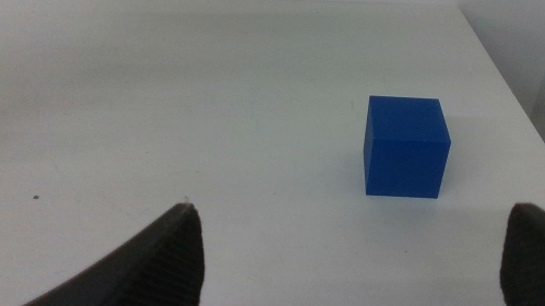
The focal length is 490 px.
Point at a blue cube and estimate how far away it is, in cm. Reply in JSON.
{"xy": [406, 140], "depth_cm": 30.4}
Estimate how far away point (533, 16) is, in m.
0.640
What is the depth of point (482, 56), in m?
0.515
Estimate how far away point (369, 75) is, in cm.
47.0
